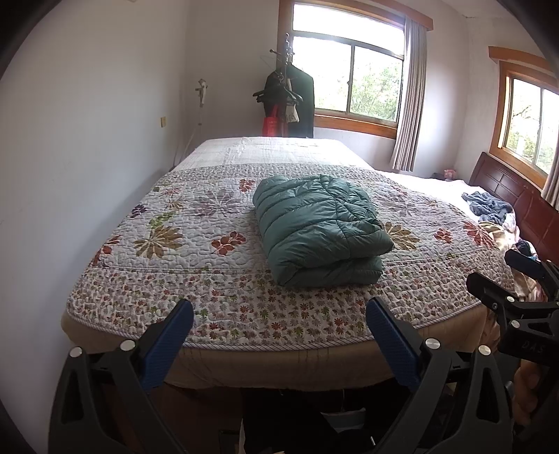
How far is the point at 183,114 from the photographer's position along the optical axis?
1.843m

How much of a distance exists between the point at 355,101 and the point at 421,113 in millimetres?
800

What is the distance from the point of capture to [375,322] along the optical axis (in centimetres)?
10.1

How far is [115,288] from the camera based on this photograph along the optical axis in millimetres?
342

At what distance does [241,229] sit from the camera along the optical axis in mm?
511

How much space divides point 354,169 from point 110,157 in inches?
55.19

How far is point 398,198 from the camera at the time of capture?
0.694 meters

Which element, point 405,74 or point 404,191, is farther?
point 405,74

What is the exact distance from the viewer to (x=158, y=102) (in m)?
1.354

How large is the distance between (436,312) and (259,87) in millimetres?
2298

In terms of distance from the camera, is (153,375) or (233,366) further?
(233,366)

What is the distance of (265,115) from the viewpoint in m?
1.975

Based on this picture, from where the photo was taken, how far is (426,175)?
231.8 centimetres

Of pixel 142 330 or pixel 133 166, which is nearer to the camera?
pixel 142 330

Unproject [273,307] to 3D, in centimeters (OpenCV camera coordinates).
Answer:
(-1.2, 11.5, 34.1)

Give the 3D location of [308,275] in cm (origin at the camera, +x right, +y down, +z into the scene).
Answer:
(4.6, 6.1, 34.6)

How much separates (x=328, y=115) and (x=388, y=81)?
0.947 metres

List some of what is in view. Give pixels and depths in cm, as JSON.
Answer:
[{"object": "floral quilt", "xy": [196, 265], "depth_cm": 41.0}, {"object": "coat rack", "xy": [288, 91], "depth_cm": 157.6}]
